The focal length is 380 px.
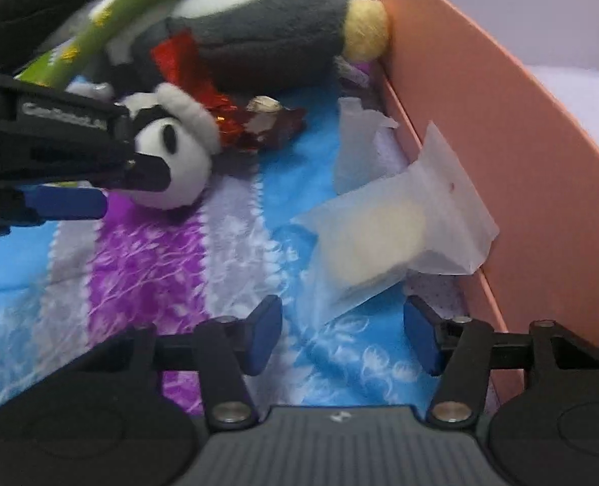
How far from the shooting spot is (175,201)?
0.728ft

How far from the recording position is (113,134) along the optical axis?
12.6cm

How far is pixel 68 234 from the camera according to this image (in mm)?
233

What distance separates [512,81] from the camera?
10.5cm

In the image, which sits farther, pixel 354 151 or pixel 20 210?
pixel 354 151

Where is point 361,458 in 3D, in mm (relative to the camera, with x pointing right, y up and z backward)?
(9, -34, -52)

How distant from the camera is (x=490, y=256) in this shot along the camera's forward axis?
14.5 cm

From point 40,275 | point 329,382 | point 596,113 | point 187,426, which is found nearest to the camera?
point 187,426

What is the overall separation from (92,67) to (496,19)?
0.377 metres

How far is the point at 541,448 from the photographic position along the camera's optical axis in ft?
0.150

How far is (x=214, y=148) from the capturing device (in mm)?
232

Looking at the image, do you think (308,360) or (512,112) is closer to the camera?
(512,112)

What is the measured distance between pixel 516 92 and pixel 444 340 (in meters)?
0.085

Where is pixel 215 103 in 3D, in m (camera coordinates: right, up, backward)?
(-0.056, 0.089, -0.229)

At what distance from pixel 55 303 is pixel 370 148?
224 mm

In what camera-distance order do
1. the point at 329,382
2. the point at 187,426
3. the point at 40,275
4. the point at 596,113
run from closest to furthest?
1. the point at 187,426
2. the point at 329,382
3. the point at 40,275
4. the point at 596,113

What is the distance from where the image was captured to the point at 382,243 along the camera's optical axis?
0.177 m

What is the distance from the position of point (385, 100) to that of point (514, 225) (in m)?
0.175

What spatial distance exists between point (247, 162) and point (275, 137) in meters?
0.027

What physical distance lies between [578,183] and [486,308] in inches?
3.23

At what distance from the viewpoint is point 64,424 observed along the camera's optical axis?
5.5cm

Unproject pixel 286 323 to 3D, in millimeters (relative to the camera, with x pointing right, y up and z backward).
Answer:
(-7, -39, -179)

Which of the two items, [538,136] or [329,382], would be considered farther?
[329,382]
